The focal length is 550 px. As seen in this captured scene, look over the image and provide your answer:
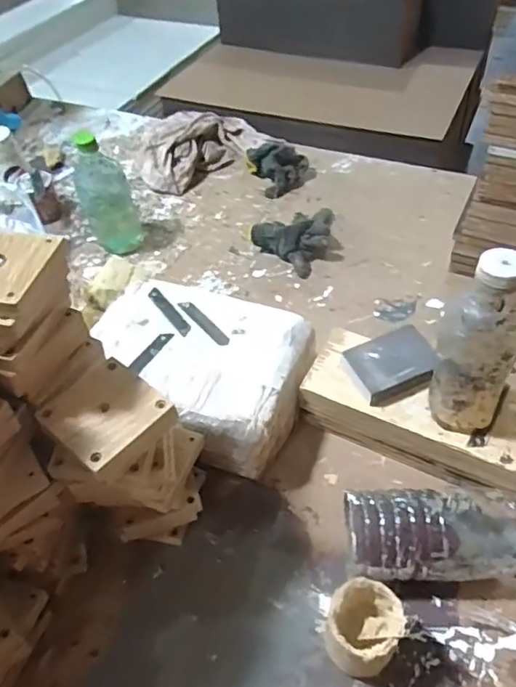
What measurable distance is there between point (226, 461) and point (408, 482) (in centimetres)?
21.9

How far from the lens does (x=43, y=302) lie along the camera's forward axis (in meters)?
0.412

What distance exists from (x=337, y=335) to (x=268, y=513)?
234 mm

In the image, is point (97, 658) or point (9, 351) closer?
point (9, 351)

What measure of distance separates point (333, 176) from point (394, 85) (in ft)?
4.160

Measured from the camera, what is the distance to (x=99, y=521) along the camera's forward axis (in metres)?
0.615

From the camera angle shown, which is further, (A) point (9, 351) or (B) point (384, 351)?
(B) point (384, 351)

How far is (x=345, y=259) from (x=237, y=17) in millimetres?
1931

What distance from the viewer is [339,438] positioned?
68.4 centimetres

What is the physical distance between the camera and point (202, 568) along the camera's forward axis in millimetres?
582

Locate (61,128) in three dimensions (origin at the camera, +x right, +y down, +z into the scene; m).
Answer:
(-0.434, -0.475, 1.206)

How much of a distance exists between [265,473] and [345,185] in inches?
24.04

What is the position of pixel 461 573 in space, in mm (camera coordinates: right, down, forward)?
(195, 220, 524)

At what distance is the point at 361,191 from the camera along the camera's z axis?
1.017 metres

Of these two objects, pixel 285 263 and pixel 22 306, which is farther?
pixel 285 263

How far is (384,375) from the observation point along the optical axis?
0.623 m

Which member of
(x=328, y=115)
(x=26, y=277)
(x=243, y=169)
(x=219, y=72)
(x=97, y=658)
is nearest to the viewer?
(x=26, y=277)

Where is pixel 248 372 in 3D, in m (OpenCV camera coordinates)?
(-0.011, 0.033, 0.634)

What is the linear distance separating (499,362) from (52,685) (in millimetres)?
507

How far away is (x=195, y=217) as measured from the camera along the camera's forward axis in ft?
3.250

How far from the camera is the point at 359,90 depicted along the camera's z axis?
2.090 m

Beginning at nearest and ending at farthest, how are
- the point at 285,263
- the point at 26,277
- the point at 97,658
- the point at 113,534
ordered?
the point at 26,277
the point at 97,658
the point at 113,534
the point at 285,263

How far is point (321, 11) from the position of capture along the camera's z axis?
2.350m
